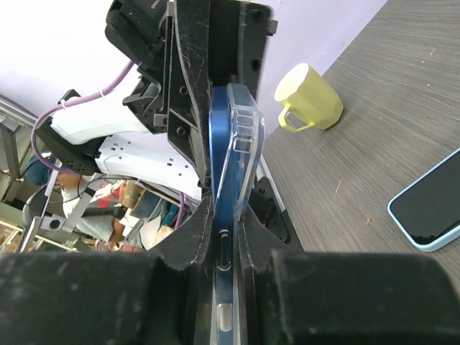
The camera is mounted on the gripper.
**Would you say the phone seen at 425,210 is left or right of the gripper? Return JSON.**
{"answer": "right"}

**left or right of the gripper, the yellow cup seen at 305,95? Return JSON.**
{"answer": "right"}

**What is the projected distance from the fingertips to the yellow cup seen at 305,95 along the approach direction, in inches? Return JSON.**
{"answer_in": 12.7}

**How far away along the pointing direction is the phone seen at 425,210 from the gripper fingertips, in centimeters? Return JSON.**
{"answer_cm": 7.7}

